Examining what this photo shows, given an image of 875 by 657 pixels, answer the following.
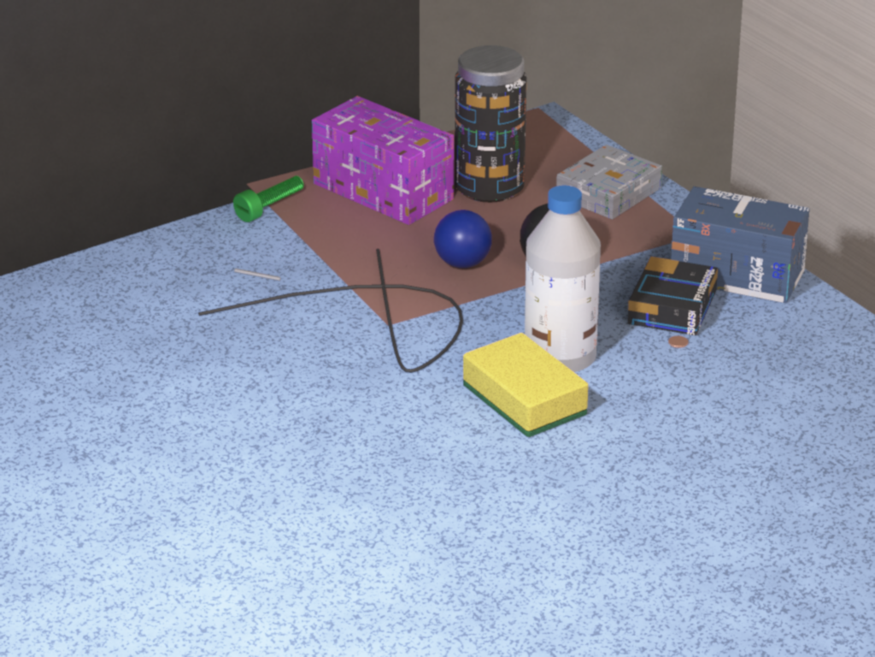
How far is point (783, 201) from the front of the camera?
3.062 metres

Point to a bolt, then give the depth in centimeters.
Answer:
(255,202), 266.9 centimeters

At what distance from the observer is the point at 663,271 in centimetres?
255.1

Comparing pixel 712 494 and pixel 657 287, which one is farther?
pixel 657 287

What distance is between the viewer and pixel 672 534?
2246 mm

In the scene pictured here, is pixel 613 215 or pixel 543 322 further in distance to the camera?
pixel 613 215

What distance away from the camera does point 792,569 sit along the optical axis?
2.205m

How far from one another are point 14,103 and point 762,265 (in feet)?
2.771

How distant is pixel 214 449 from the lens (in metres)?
2.349

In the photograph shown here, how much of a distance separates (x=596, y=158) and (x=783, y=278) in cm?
28.7

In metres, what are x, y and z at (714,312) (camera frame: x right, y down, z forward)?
(0.264, -0.015, 2.541)

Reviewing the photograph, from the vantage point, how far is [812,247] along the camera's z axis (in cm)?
304.3

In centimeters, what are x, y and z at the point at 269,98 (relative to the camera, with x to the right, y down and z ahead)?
(-19.2, -26.2, 305.0)

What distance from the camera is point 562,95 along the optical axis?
4.574 m

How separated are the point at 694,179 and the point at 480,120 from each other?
5.599 ft

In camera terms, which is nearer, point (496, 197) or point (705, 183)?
point (496, 197)

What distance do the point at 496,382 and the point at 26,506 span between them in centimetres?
42.8

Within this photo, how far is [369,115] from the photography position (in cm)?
271.7

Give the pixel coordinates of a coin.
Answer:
(678,341)
